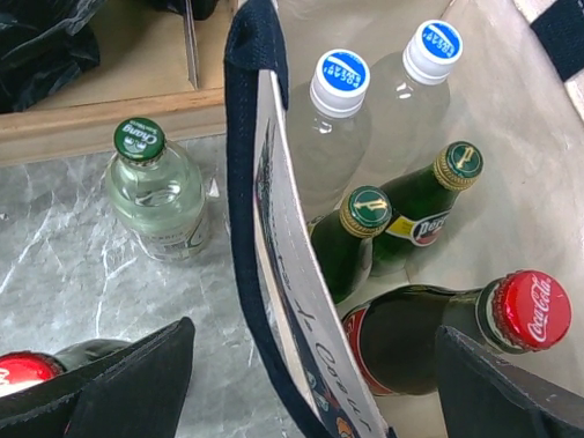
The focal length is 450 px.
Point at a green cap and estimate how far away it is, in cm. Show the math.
Location: (139, 135)
Edges: (115, 140), (164, 140)
Size in the image = 164 - 115 = 49 px
Real size ≈ 2.6 cm
Depth = focal length × real size / size in the image = 450 × 2.6 / 49 = 23.9 cm
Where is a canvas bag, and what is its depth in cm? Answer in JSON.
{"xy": [568, 201], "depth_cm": 26.8}
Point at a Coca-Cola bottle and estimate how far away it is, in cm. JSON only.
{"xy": [519, 314], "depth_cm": 14.9}
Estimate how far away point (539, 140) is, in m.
0.280
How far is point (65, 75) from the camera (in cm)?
41.1
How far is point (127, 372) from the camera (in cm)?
10.2
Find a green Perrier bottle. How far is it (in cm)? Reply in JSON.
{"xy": [341, 236], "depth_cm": 27.8}
